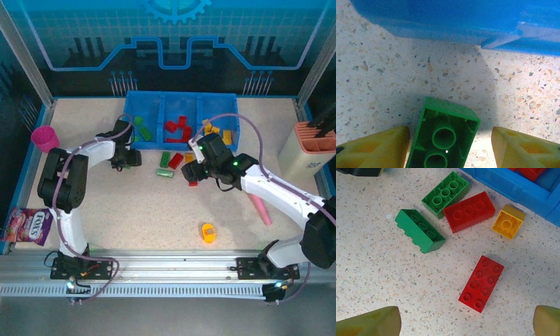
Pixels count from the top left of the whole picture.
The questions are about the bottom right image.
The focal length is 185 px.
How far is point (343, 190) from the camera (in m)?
0.285
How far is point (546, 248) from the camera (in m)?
0.253
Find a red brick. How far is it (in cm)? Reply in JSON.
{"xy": [481, 284], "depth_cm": 22.5}
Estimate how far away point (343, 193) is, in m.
0.284
